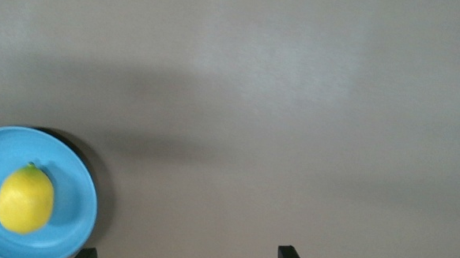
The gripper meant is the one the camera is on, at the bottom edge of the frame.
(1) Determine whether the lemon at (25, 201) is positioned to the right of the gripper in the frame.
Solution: No
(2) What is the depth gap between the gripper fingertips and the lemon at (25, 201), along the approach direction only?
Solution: 8.1 in
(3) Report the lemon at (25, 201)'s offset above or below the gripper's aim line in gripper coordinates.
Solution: 1.6 in down
